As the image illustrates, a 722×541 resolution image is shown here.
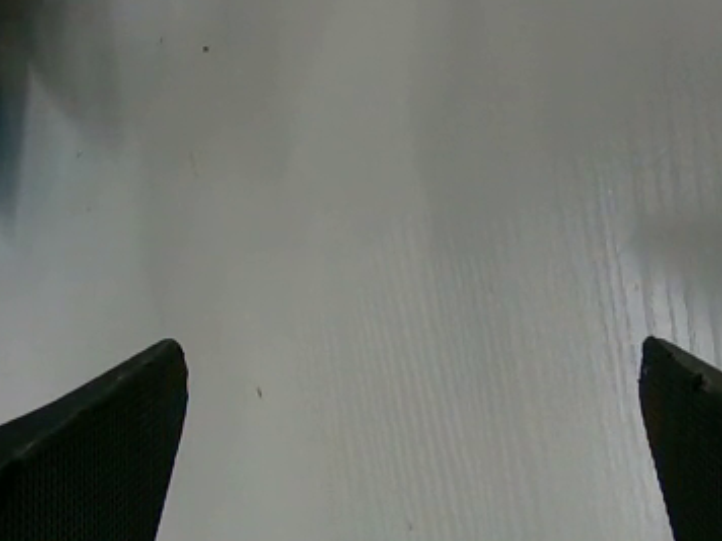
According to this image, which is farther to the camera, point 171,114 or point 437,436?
point 171,114

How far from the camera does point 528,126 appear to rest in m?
0.23

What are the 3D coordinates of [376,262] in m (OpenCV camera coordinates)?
(0.005, -0.003, 0.269)

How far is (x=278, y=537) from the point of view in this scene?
1.062 ft

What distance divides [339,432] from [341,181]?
0.301 feet

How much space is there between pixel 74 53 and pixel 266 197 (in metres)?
0.14

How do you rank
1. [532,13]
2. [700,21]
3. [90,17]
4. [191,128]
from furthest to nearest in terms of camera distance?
1. [90,17]
2. [191,128]
3. [532,13]
4. [700,21]

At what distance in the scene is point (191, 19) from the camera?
317 mm

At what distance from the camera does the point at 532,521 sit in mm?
242

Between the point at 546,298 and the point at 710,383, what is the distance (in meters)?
0.11

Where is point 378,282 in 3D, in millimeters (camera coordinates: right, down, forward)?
(6, 4, 270)

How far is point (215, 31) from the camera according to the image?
30.8 centimetres

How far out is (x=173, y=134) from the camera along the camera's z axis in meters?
0.33

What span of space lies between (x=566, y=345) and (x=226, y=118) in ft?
0.53

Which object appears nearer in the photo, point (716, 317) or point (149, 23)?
point (716, 317)

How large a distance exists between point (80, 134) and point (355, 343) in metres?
0.19

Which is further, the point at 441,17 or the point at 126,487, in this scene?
the point at 441,17

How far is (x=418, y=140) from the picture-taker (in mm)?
251

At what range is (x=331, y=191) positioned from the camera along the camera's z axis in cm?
27.9

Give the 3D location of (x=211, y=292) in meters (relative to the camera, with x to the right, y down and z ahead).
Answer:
(-0.061, 0.009, 0.331)

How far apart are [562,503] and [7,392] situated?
35.1 cm

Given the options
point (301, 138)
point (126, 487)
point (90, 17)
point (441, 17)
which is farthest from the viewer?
point (90, 17)

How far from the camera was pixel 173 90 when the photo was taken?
331mm
